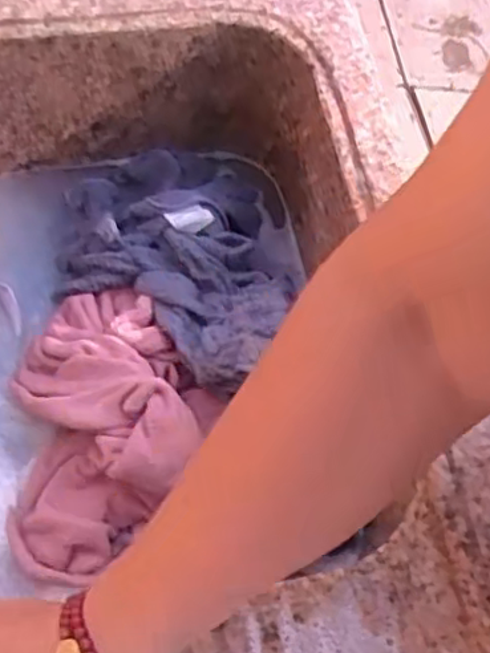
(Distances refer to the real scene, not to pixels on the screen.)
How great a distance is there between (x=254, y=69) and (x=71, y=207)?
19.5 centimetres

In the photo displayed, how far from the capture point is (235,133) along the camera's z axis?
2.299 ft

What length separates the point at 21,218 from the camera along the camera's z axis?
0.680m

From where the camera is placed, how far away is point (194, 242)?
0.605 metres

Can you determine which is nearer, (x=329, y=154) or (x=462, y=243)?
(x=462, y=243)

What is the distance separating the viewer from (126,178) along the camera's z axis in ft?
2.263

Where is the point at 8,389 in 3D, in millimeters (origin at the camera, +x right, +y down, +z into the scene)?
(-183, 49, 579)

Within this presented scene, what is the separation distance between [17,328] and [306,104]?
11.43 inches

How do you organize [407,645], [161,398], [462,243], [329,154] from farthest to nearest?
[329,154], [161,398], [407,645], [462,243]

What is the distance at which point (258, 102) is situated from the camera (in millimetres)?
660

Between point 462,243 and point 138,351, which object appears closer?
point 462,243

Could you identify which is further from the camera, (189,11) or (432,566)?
(189,11)

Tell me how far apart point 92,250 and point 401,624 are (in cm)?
37.5

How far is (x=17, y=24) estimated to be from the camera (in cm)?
56.4

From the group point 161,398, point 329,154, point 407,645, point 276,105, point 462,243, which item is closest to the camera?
point 462,243

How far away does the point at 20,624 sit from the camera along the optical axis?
341mm

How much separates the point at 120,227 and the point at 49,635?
0.367 metres

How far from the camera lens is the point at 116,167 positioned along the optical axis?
2.269 feet

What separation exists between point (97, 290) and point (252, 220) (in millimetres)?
155

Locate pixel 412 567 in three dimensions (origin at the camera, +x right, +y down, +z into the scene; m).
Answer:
(0.095, 0.137, 0.427)

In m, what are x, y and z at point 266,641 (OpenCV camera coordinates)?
(0.012, 0.180, 0.420)

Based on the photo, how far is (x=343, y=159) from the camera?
0.554 meters

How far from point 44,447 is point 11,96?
0.277 m
